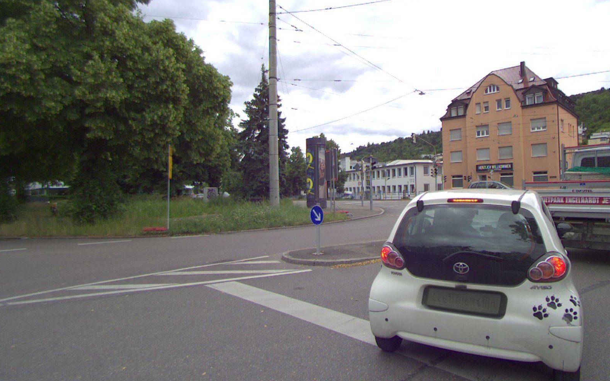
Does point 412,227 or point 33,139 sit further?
point 33,139

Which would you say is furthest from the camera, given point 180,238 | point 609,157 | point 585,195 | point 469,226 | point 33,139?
point 33,139

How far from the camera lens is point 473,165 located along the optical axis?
172ft

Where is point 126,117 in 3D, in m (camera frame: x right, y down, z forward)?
(-7.39, -2.93, 16.25)

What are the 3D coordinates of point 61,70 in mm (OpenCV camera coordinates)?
(-9549, -4550, 15527)

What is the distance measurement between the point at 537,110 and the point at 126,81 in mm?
48304

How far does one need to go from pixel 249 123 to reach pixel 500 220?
29669 mm

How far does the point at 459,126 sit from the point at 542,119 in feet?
36.0

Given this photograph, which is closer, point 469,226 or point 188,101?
point 469,226

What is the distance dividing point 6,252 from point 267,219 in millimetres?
8931

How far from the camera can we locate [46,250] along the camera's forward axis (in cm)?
1036

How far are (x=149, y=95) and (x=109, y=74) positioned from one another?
3.02 meters

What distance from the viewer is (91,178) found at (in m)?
17.4

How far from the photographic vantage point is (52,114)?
1503cm

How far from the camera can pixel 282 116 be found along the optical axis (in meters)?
33.0

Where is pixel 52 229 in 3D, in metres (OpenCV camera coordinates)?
(-9.86, 1.46, 15.72)

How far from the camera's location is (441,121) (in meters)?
56.0

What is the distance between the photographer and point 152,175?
122ft

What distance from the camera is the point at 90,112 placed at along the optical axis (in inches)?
635

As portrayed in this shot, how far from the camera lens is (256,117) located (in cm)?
3214

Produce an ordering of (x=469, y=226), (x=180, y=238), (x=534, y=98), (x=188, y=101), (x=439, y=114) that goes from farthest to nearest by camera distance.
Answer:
(x=439, y=114) > (x=534, y=98) > (x=188, y=101) > (x=180, y=238) > (x=469, y=226)

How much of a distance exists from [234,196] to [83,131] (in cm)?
1633

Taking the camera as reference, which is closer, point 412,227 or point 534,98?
point 412,227
